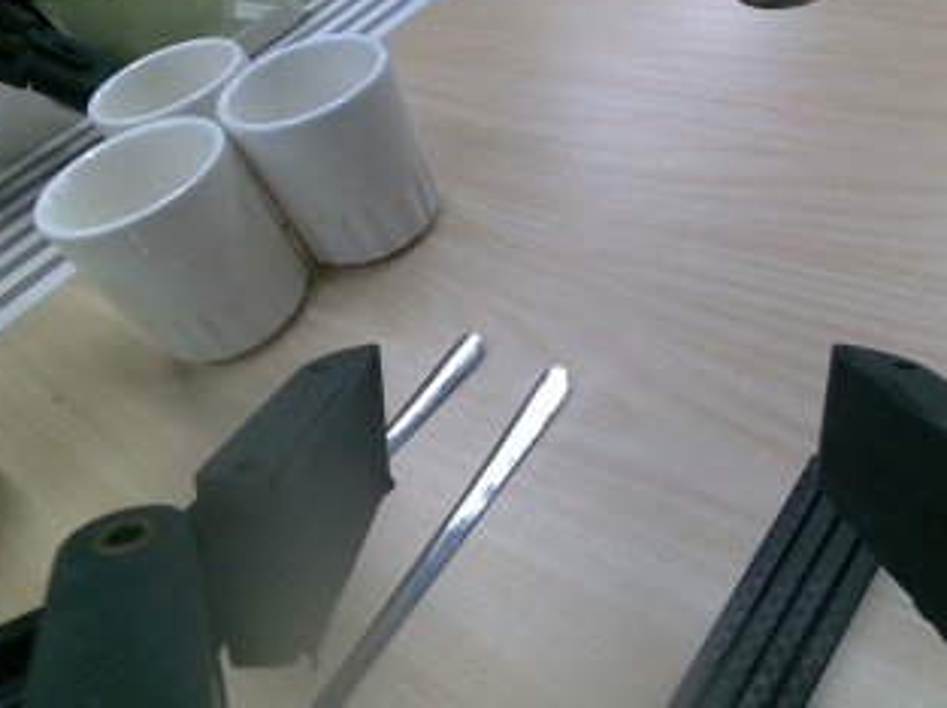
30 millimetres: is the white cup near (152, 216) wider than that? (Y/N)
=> Y.
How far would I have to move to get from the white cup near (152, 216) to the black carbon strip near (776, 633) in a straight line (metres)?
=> Approximately 0.204 metres.
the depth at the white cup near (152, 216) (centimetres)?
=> Close to 19.5 centimetres.
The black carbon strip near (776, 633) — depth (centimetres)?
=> The black carbon strip near (776, 633) sits about 14.8 centimetres away.
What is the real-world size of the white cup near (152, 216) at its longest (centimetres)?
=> Roughly 8.6 centimetres at its longest.
